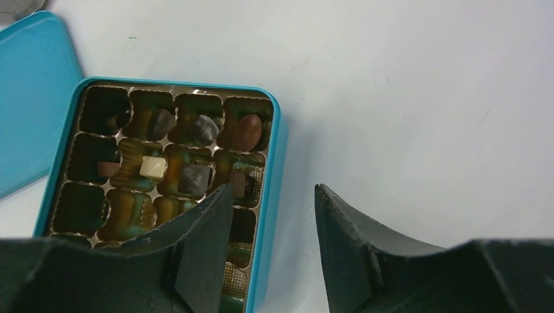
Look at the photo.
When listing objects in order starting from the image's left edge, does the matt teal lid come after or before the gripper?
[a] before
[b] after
a
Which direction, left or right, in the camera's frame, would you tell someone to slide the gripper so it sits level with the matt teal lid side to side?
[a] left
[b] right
a
